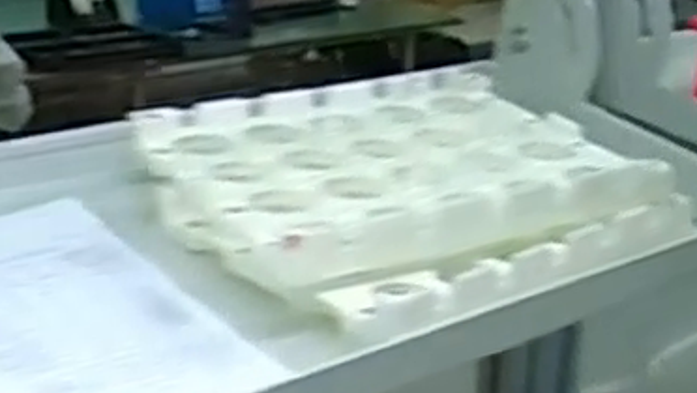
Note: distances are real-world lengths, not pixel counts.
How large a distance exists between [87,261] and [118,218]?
46mm

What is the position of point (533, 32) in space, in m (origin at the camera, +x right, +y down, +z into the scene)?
(0.131, -0.116, 0.896)

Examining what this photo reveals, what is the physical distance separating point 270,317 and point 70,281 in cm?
10.0

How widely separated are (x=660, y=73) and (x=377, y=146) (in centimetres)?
30.9

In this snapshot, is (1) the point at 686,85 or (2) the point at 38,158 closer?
(2) the point at 38,158

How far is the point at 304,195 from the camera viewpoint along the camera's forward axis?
2.132 ft

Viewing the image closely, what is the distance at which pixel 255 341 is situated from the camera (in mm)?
582

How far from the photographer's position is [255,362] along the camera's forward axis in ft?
1.832

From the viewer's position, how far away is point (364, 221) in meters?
0.609

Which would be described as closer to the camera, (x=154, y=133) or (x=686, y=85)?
(x=154, y=133)

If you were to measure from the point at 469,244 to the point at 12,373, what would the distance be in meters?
0.228

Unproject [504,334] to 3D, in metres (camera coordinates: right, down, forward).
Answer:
(0.070, 0.062, 0.566)

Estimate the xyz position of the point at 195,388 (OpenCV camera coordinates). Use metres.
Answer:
(-0.063, 0.080, 0.530)

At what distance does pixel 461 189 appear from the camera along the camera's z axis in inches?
25.64

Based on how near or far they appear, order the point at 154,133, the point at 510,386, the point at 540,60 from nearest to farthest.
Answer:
the point at 154,133
the point at 540,60
the point at 510,386

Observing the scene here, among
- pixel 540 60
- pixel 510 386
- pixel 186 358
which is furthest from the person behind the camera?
pixel 510 386

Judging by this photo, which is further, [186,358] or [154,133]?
[154,133]

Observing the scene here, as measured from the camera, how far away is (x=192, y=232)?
65.9 centimetres

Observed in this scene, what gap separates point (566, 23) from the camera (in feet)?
2.866

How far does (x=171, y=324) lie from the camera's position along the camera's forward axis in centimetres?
58.9

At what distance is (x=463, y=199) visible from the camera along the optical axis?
2.064 ft

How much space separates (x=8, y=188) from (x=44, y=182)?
0.063ft

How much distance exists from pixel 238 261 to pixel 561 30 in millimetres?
356
